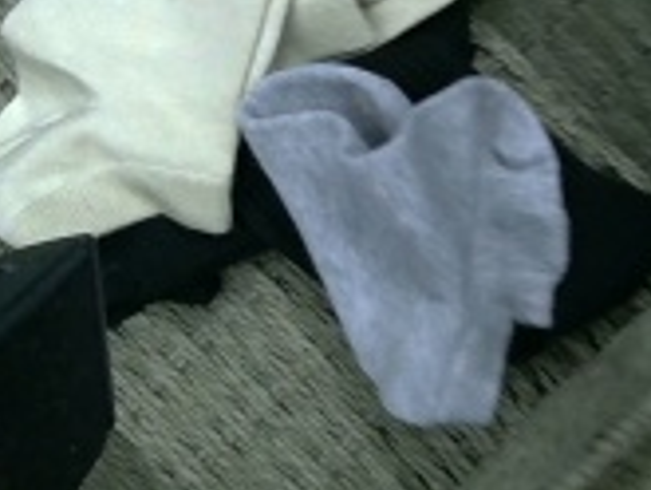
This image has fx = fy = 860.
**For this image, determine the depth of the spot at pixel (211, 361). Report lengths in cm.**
26.5 cm

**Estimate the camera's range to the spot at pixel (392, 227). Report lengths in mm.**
200 mm

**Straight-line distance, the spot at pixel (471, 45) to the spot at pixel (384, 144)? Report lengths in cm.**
7.1 cm

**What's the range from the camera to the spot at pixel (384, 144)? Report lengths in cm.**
19.3 cm

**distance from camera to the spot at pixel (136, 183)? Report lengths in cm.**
24.0 cm

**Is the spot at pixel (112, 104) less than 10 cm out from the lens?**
No

